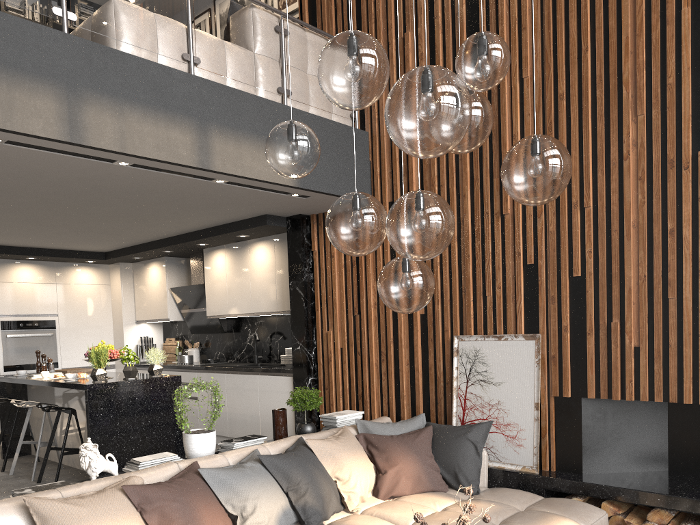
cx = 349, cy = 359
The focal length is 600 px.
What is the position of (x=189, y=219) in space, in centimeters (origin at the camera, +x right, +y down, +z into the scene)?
(-155, -136, 577)

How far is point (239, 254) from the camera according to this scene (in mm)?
6700

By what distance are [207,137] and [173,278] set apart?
13.4ft

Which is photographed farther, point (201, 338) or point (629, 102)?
point (201, 338)

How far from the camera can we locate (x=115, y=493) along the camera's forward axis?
2932 millimetres

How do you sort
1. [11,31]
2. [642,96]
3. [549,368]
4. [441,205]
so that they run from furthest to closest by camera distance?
1. [549,368]
2. [642,96]
3. [11,31]
4. [441,205]

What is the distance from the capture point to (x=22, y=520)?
9.02ft

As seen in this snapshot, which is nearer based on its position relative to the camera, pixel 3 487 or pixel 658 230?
pixel 658 230

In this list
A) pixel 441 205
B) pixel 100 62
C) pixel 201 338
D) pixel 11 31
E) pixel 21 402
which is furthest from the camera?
pixel 201 338

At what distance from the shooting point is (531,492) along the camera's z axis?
168 inches

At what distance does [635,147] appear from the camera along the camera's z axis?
381 cm

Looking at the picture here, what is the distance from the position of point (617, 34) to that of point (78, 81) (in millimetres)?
3324

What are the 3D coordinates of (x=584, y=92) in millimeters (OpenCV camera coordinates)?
(1556, -1771, 3965)

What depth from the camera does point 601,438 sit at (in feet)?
13.8

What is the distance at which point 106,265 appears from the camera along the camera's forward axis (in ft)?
27.4

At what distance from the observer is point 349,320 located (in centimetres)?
555

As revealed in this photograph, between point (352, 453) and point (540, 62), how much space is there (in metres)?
3.01

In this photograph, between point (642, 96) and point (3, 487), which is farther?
point (3, 487)

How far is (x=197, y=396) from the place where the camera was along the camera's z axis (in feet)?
23.4

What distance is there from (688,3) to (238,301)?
190 inches

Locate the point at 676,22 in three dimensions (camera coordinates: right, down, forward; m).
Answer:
(1.97, -2.03, 3.61)

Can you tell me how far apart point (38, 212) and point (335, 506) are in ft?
12.2

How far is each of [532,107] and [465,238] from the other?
3.34ft
